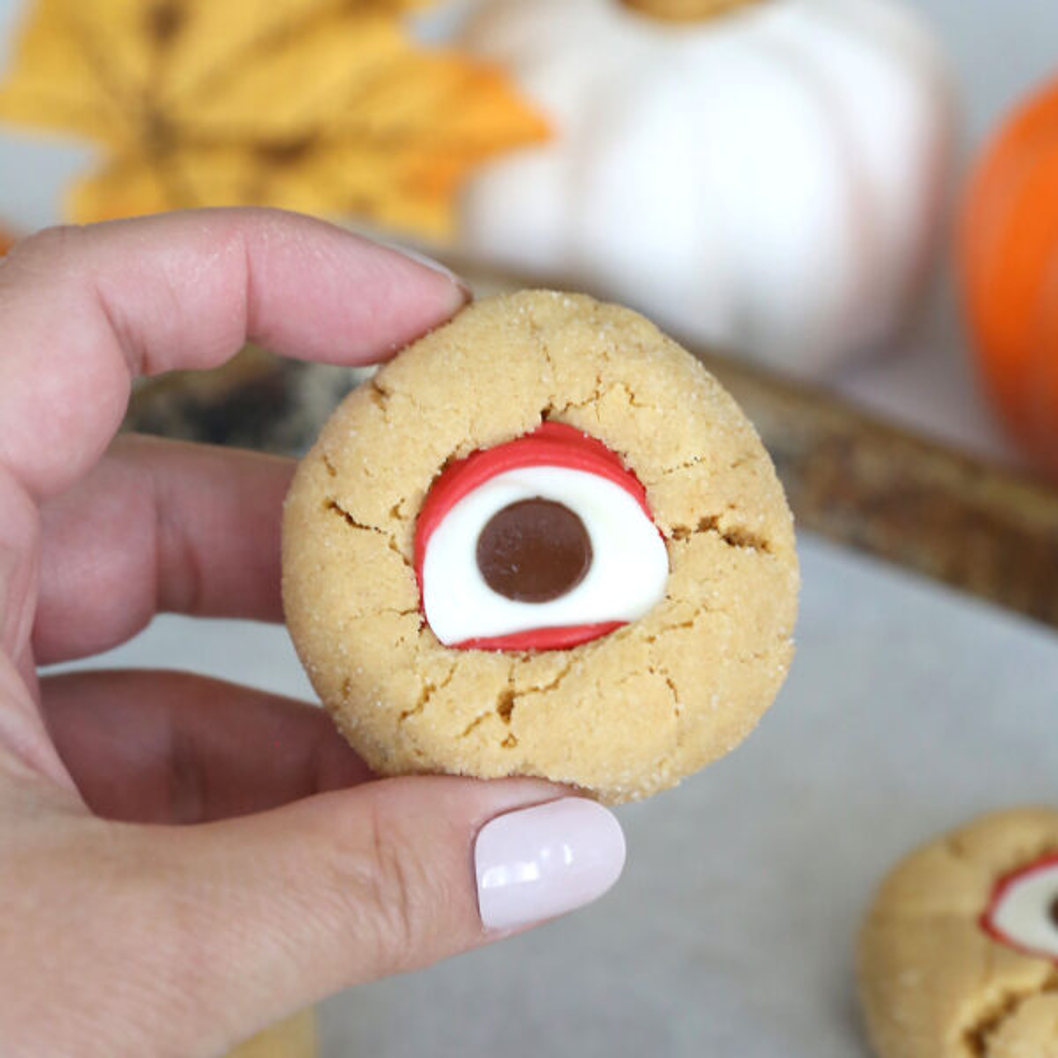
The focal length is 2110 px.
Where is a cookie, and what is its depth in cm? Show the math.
Position in the image: (540, 556)
Opposite edges: (293, 482), (790, 630)
Size in the image = √((790 − 293)² + (630 − 482)²) = 519 px
Actual size ≈ 5.6 cm
Depth = focal length × actual size / size in the image = 2110 × 5.6 / 519 = 22.8 cm
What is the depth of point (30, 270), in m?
0.235
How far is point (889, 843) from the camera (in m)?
0.326
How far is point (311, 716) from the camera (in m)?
0.283
